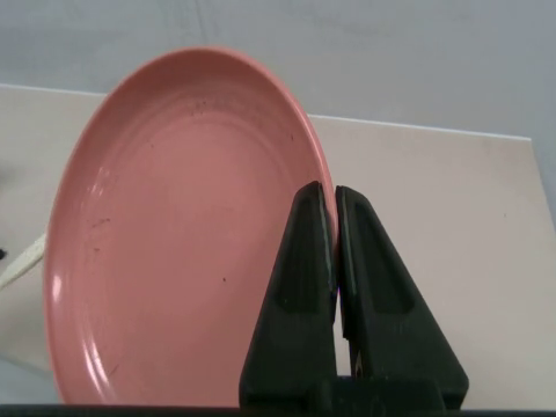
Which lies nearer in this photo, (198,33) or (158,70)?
(158,70)

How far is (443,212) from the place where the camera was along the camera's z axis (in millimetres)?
536

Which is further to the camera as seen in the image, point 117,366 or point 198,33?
point 198,33

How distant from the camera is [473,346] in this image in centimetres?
39.0

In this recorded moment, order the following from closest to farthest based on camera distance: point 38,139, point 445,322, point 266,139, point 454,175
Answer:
point 266,139, point 445,322, point 454,175, point 38,139

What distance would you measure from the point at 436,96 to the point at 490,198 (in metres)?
0.22

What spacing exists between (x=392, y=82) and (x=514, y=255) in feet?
1.19

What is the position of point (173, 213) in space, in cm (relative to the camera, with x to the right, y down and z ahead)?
(-4.8, 0.2, 17.9)

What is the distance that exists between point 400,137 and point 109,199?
0.59 metres

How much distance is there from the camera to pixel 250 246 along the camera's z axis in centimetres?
15.3

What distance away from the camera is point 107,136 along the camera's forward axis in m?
0.19

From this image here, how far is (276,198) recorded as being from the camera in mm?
147

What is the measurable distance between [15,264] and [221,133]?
0.48 metres

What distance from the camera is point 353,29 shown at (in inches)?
25.01

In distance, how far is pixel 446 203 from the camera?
548 mm

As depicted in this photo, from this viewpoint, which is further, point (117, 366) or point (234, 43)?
point (234, 43)

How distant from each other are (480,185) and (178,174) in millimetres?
524

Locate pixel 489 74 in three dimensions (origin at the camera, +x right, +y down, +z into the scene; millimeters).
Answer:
(350, -222, 606)

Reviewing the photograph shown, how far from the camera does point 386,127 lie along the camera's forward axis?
0.71 metres

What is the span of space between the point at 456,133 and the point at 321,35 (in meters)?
0.30

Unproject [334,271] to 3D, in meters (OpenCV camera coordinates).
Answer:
(0.014, 0.016, 0.094)

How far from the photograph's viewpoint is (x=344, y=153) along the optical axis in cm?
66.5

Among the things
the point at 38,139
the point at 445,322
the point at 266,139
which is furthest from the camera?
the point at 38,139
